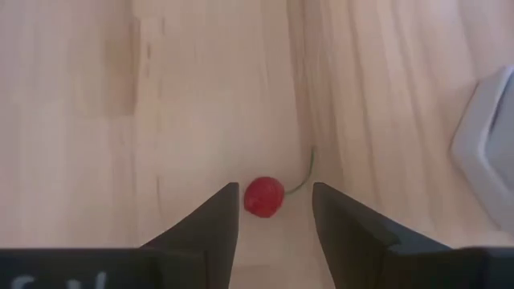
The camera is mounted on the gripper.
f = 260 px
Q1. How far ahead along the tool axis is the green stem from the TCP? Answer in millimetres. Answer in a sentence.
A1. The forward distance from the fingertips along the approach axis to the green stem is 59 millimetres.

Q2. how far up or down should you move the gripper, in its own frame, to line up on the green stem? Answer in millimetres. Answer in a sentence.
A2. To bring the jaws onto the green stem vertically in the wrist view, the gripper should travel 35 millimetres down.

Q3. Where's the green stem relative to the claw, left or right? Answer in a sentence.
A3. The side of the gripper that the green stem is on is the right.

